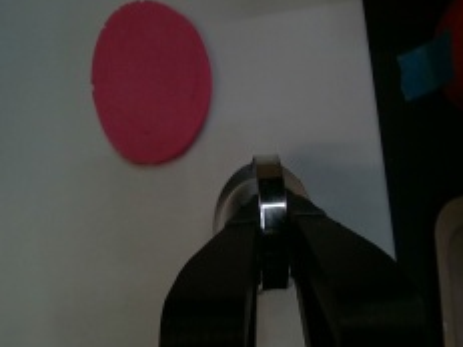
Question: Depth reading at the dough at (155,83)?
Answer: about 206 millimeters

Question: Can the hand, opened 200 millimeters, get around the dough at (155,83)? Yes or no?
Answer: yes

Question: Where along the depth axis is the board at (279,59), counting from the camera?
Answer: about 213 millimeters

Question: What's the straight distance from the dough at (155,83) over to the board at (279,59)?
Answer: about 84 millimeters

